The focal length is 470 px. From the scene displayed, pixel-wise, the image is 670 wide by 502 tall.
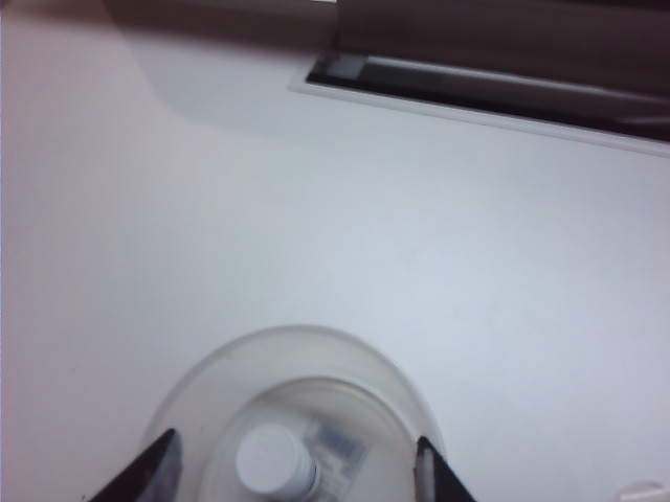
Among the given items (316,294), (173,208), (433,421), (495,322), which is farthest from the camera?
(173,208)

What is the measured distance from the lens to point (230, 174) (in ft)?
1.451

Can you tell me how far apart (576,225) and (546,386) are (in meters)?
0.128

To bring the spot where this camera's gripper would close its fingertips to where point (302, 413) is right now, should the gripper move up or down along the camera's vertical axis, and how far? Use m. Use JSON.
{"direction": "down", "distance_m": 0.070}

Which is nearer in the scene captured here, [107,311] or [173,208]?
[107,311]

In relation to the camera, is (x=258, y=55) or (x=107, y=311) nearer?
(x=107, y=311)

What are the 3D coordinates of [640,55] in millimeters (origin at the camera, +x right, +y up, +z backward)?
(271, 175, -431)

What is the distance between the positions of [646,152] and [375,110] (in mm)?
232

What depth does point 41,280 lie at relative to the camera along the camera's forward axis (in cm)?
40.7

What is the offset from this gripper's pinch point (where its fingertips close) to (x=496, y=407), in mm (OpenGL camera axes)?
(106, -61, -202)

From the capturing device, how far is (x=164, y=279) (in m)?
0.388

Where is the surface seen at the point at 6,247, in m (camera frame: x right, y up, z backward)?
(-0.304, 0.002, -0.434)

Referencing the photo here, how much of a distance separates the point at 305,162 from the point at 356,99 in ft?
0.299

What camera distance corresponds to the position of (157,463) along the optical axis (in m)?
0.081

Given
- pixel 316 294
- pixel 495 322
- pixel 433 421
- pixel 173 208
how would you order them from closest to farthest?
pixel 433 421, pixel 495 322, pixel 316 294, pixel 173 208

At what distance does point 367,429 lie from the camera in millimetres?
301

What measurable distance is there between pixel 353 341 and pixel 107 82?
0.438 metres

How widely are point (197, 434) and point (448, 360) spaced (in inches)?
6.81

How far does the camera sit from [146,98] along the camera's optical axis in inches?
20.62

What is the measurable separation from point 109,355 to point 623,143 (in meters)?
0.438

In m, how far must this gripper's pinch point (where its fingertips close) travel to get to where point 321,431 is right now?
0.223

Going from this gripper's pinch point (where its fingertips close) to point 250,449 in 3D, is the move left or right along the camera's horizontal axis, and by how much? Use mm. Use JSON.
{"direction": "left", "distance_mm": 37}

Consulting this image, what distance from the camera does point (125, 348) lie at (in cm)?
35.9

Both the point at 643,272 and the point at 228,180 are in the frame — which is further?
the point at 228,180

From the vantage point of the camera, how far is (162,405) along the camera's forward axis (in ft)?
1.081

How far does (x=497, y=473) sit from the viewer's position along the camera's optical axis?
27.8 centimetres

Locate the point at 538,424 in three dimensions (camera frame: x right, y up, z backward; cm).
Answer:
(11.9, -10.5, -28.9)
